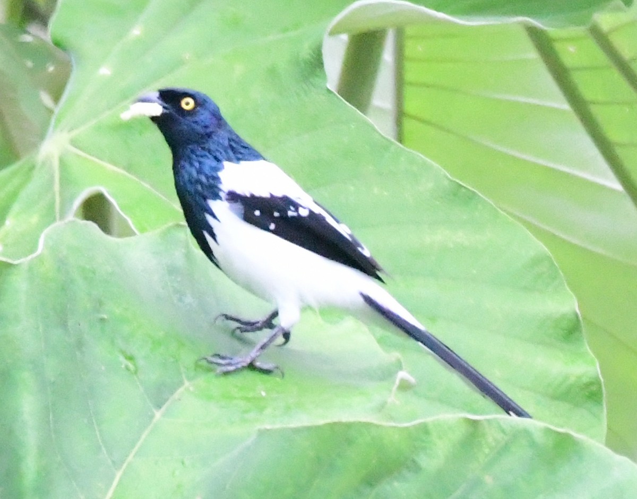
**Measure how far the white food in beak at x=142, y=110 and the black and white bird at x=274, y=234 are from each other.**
8.9 cm.

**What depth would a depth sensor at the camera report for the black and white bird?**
59.2 cm.

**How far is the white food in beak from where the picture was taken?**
59.1 cm.

